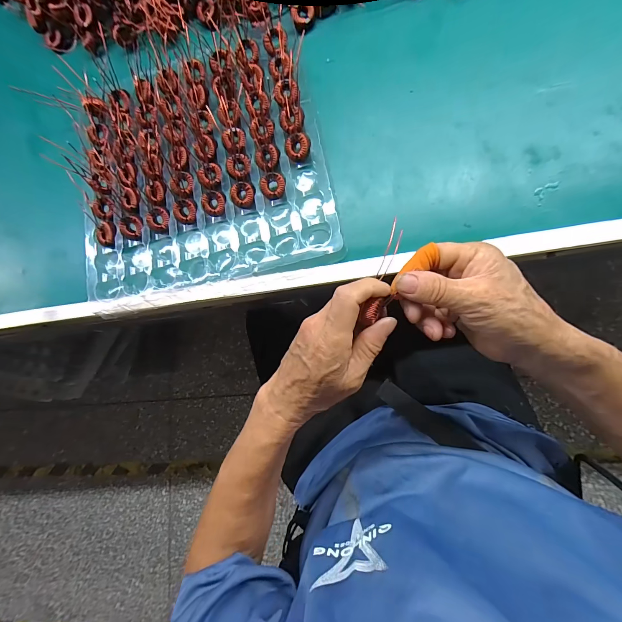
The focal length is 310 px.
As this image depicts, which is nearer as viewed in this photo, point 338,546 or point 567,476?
point 338,546

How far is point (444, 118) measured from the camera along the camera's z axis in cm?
31.3

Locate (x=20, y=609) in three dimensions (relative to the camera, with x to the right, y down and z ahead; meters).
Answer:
(-1.003, 1.031, 1.059)

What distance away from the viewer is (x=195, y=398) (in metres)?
1.091

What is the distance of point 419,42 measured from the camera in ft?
1.083

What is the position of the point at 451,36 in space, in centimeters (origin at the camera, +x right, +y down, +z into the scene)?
(14.8, -28.9, 32.3)

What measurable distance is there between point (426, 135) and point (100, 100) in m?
0.388

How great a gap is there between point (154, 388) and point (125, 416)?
0.452 feet

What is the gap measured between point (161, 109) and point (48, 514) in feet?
4.671

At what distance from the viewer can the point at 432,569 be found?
0.192 metres

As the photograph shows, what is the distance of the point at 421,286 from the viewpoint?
0.229 m

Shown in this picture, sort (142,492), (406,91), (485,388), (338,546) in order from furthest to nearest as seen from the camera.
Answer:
1. (142,492)
2. (485,388)
3. (406,91)
4. (338,546)

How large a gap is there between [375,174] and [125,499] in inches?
51.43

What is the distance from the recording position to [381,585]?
0.674 feet

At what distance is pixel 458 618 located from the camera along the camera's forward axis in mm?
160

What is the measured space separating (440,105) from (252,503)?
434 millimetres

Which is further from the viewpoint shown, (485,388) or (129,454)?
(129,454)

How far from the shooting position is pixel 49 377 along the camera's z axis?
67.5cm

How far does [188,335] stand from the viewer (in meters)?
1.114

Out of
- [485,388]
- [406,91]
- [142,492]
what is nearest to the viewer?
[406,91]

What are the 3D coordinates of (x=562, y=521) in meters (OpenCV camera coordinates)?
(0.171, 0.144, 0.209)

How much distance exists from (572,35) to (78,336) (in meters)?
0.989

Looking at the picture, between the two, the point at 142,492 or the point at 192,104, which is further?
the point at 142,492
